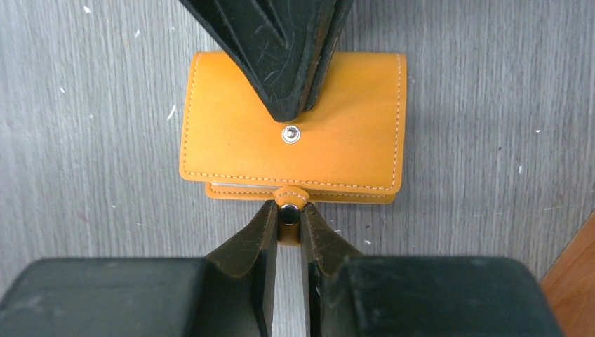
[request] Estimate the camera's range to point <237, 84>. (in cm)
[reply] 14.3
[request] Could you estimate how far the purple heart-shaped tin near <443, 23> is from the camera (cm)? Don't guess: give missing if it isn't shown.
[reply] missing
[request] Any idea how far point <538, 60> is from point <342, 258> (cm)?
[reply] 15.8
